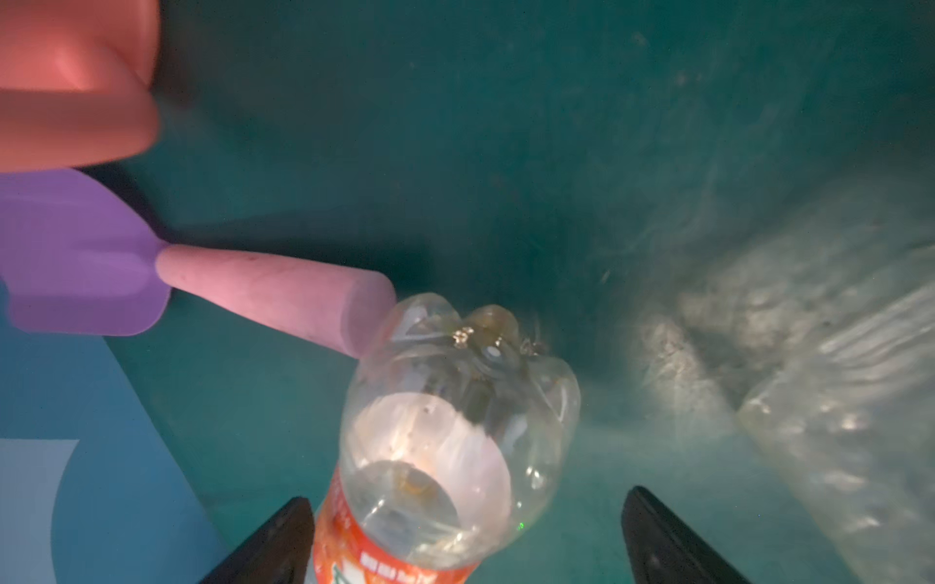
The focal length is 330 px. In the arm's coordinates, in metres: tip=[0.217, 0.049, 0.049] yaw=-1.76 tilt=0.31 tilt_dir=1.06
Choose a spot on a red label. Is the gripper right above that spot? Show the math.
Red label: at (348, 558)
Where the gripper would land: (489, 419)
Gap right in the image ≈ -0.026 m
Gap up in the image ≈ -0.006 m
Image right, in the arm's axes = (cos(yaw), sin(yaw)) = (cos(-1.76), sin(-1.76)) = (-0.188, -0.982)
Image up, in the arm's axes = (-sin(yaw), cos(yaw)) = (0.982, -0.188)
Move = gap right · image right + gap up · image up = -0.026 · (-0.188, -0.982) + (-0.006) · (0.982, -0.188) = (-0.001, 0.027) m
Target = tip + move = (0.217, 0.049) + (-0.001, 0.027) = (0.216, 0.076) m
Distance to move = √((-0.001)² + 0.027²) = 0.027 m
Lined up (within 0.02 m)? 0.027 ≥ 0.02, so no
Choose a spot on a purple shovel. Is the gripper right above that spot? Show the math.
Purple shovel: at (89, 270)
Where the gripper would land: (489, 419)
Gap right in the image ≈ -0.188 m
Gap up in the image ≈ 0.048 m
Image right, in the arm's axes = (cos(yaw), sin(yaw)) = (cos(-1.76), sin(-1.76)) = (-0.188, -0.982)
Image up, in the arm's axes = (-sin(yaw), cos(yaw)) = (0.982, -0.188)
Move = gap right · image right + gap up · image up = -0.188 · (-0.188, -0.982) + 0.048 · (0.982, -0.188) = (0.082, 0.176) m
Target = tip + move = (0.217, 0.049) + (0.082, 0.176) = (0.299, 0.225) m
Distance to move = √(0.082² + 0.176²) = 0.194 m
Lined up (within 0.02 m)? 0.194 ≥ 0.02, so no
